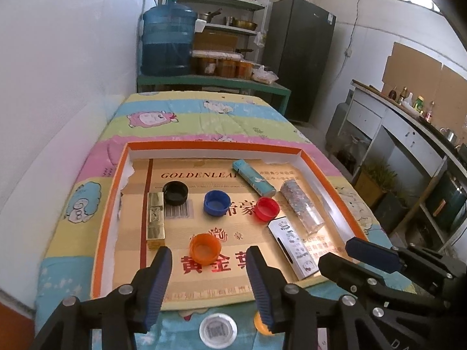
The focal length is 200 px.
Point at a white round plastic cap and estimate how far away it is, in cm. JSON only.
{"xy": [218, 329], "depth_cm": 14.0}
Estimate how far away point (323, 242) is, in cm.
21.8
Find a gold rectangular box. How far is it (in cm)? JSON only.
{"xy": [156, 235], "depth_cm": 17.9}
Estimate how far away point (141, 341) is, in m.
0.124
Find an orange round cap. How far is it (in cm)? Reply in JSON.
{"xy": [204, 247], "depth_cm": 19.0}
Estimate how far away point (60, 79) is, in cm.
17.6
